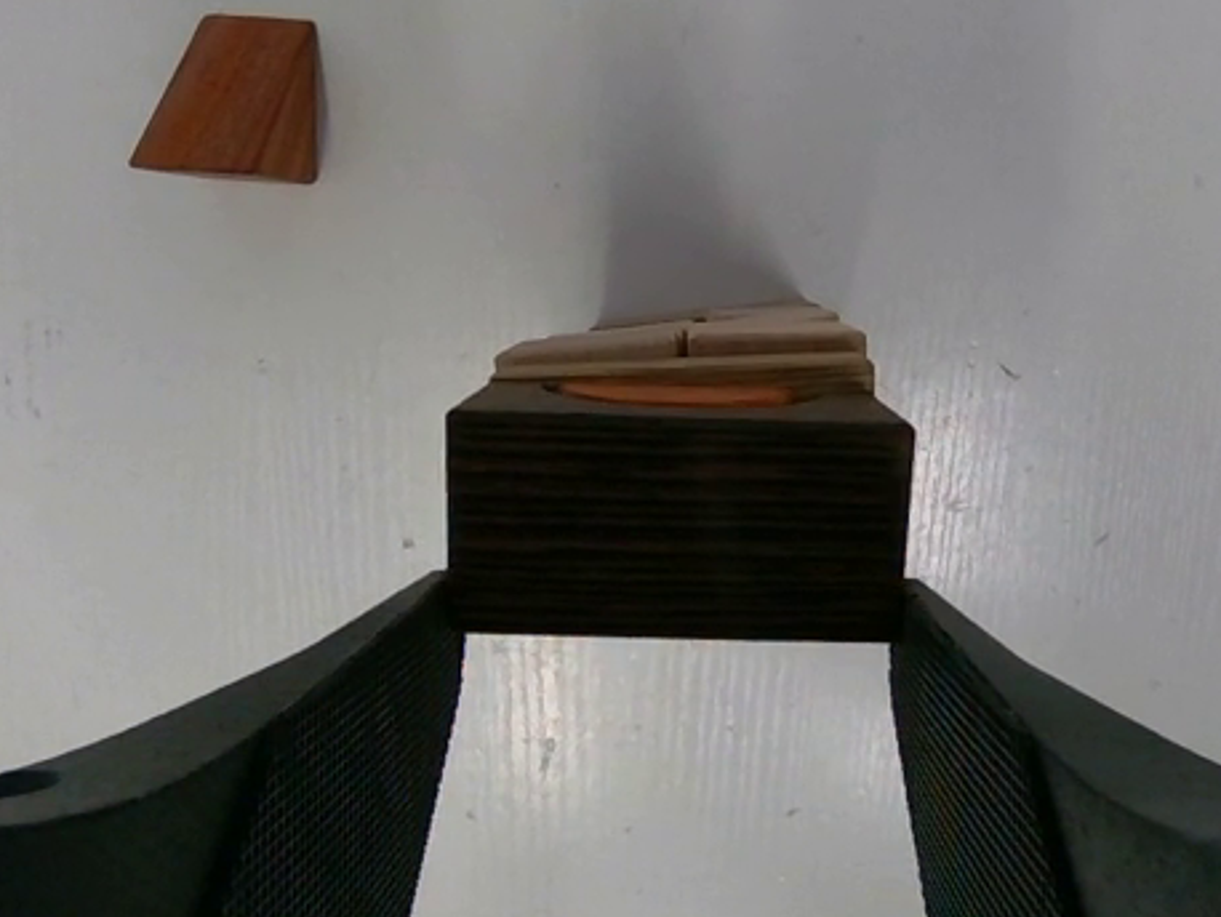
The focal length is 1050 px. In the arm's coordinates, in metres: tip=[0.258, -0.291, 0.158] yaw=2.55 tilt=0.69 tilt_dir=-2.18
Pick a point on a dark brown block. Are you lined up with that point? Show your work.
Dark brown block: at (678, 521)
Going straight down, the gripper lands at: (671, 591)
Gap right in the image: about 0.001 m
Gap up in the image: about 0.013 m
Image right, in the arm's axes = (cos(yaw), sin(yaw)) = (cos(2.55), sin(2.55)) = (-0.830, 0.558)
Image up, in the arm's axes = (-sin(yaw), cos(yaw)) = (-0.558, -0.830)
Move = gap right * image right + gap up * image up = 0.001 * (-0.830, 0.558) + 0.013 * (-0.558, -0.830) = (-0.008, -0.010) m
Target = tip + move = (0.258, -0.291) + (-0.008, -0.010) = (0.250, -0.301) m
Length of the move = sqrt((-0.008)^2 + (-0.010)^2) = 0.013 m
Lined up (within 0.02 m)? 0.013 < 0.02, so yes
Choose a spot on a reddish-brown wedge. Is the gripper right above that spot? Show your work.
Reddish-brown wedge: at (233, 99)
Going straight down, the gripper lands at: (671, 591)
Gap right in the image: about -0.112 m
Gap up in the image: about 0.085 m
Image right, in the arm's axes = (cos(yaw), sin(yaw)) = (cos(2.55), sin(2.55)) = (-0.830, 0.558)
Image up, in the arm's axes = (-sin(yaw), cos(yaw)) = (-0.558, -0.830)
Move = gap right * image right + gap up * image up = -0.112 * (-0.830, 0.558) + 0.085 * (-0.558, -0.830) = (0.046, -0.133) m
Target = tip + move = (0.258, -0.291) + (0.046, -0.133) = (0.304, -0.424) m
Length of the move = sqrt(0.046^2 + (-0.133)^2) = 0.141 m
Lined up (within 0.02 m)? 0.141 >= 0.02, so no
